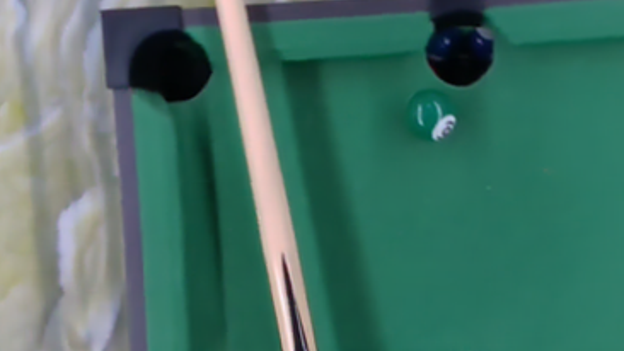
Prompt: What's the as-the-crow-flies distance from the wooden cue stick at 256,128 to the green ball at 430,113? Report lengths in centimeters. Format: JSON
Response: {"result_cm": 8.4}

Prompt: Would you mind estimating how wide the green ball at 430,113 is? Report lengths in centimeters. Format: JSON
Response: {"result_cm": 2.3}

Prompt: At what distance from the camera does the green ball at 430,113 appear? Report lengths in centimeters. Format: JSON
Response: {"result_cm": 37.4}

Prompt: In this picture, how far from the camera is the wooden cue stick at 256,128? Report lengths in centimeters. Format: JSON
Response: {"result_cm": 36.9}

